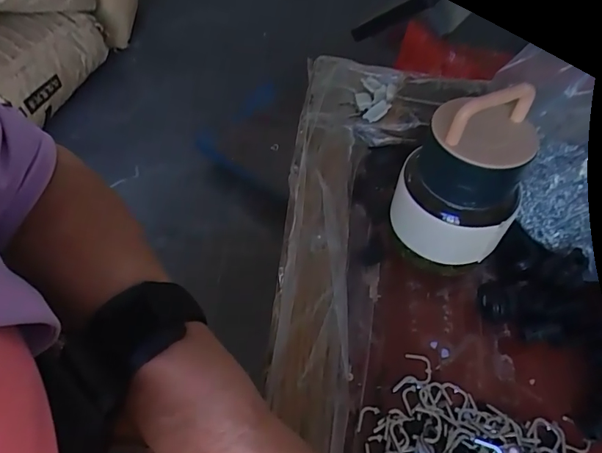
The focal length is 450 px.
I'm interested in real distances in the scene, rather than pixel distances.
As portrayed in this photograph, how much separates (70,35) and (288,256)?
1632 millimetres

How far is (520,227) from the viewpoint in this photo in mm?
323

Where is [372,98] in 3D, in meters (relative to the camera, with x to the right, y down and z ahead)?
(0.065, -0.116, 0.406)

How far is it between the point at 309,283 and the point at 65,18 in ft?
5.395

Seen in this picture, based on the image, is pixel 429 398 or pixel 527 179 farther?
pixel 527 179

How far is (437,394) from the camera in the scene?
28.2 cm

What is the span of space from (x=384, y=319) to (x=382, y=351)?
0.076ft

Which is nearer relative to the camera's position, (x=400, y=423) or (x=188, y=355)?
(x=188, y=355)

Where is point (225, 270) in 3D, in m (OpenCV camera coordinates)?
(-0.187, 0.108, 1.113)

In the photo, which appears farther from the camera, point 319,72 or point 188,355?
point 319,72

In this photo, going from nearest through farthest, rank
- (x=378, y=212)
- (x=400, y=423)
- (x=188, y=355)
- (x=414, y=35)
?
(x=188, y=355) < (x=400, y=423) < (x=378, y=212) < (x=414, y=35)

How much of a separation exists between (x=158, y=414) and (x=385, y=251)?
20.1 cm

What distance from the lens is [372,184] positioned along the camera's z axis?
0.381 m

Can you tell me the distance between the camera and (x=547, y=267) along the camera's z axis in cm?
30.2

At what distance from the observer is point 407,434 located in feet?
0.874

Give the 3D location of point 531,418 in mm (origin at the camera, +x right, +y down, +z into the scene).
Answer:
(142, 119, 277)

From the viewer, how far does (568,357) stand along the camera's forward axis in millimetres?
291

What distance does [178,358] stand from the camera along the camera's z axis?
20.3 cm

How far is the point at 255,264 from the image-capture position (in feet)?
3.657

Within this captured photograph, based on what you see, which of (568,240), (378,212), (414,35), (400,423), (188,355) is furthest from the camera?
(414,35)

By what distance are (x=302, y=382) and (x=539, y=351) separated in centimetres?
16.0

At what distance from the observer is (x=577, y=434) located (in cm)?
27.4

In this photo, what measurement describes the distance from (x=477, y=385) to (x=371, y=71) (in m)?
0.301
